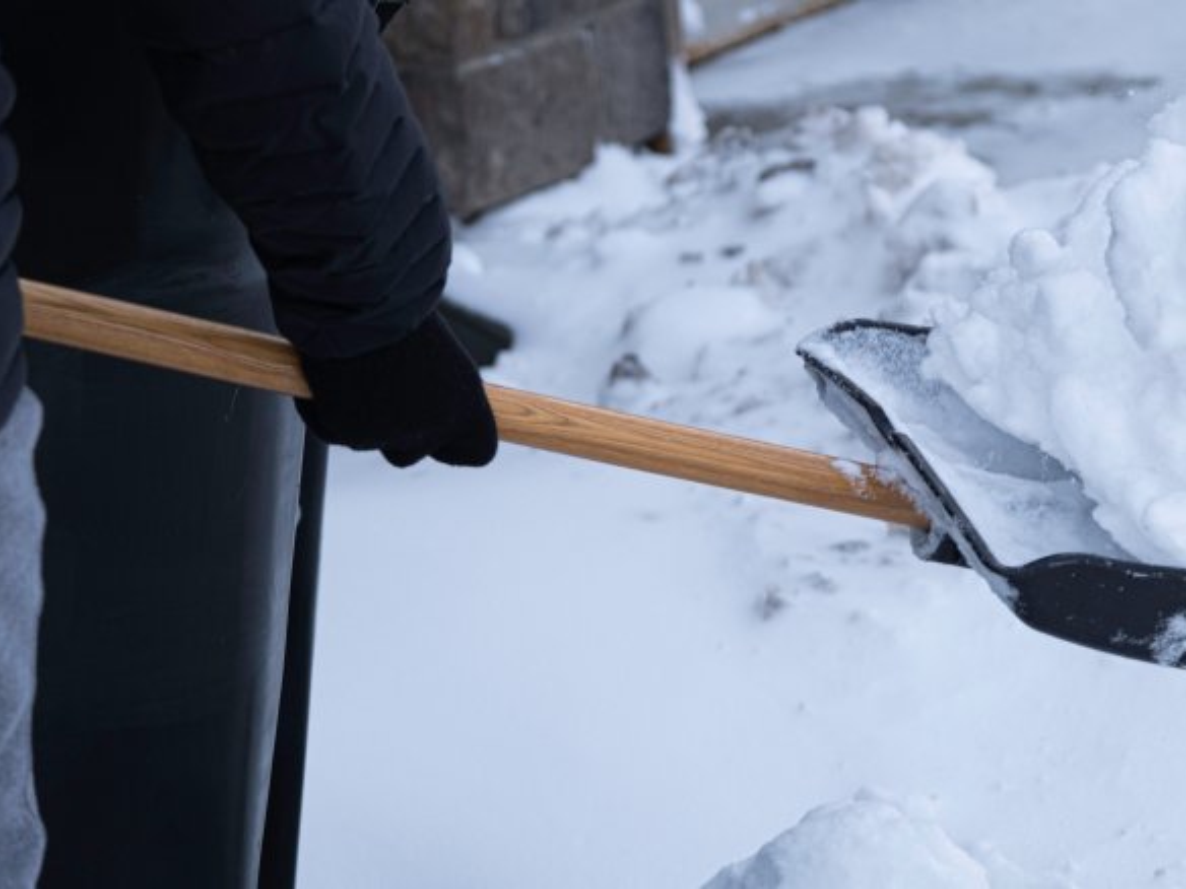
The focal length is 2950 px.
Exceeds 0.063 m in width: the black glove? yes
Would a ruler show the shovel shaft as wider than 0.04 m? no
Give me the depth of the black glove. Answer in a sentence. Its depth is about 1.66 m.
